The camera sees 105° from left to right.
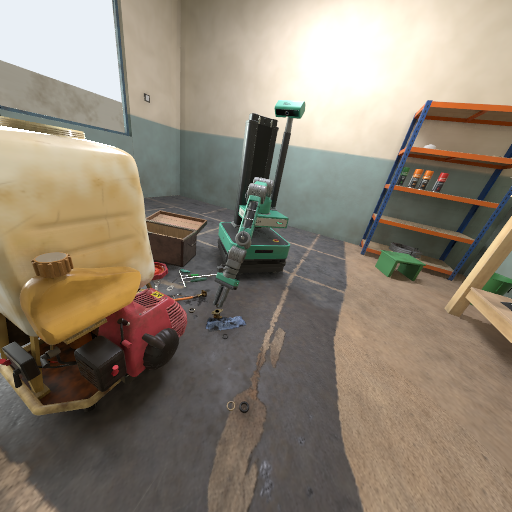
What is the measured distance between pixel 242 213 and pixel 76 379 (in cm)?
119.9

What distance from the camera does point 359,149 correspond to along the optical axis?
2313mm

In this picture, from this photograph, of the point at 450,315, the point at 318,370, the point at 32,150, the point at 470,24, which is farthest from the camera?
the point at 470,24

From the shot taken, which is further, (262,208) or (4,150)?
(262,208)

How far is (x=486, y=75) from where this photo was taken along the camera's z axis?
5.783 ft

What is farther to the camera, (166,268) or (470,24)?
(470,24)

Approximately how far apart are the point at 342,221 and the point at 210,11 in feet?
10.43

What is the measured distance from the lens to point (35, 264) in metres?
0.39

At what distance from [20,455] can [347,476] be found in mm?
856

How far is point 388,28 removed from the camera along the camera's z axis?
6.279 ft

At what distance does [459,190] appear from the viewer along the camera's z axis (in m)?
2.08

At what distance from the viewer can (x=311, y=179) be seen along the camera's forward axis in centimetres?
263.1

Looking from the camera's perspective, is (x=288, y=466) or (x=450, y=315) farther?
(x=450, y=315)

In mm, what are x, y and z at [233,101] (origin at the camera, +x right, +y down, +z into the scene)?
(-314, -2154, 2720)

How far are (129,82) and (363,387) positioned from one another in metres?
3.64

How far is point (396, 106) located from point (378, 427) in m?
2.79

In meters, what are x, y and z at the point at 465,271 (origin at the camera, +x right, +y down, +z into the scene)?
(2.439, 0.180, 2.271)

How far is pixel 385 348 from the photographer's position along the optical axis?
101.9 cm

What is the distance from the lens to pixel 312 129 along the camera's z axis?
8.014 feet

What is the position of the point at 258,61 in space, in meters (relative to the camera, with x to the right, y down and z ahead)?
(0.031, -2.439, 2.447)

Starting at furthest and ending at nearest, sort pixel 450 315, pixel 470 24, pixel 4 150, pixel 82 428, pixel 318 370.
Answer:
1. pixel 470 24
2. pixel 450 315
3. pixel 318 370
4. pixel 82 428
5. pixel 4 150

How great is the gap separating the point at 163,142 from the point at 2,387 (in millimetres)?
3293

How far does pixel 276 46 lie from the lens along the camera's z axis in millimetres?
2323
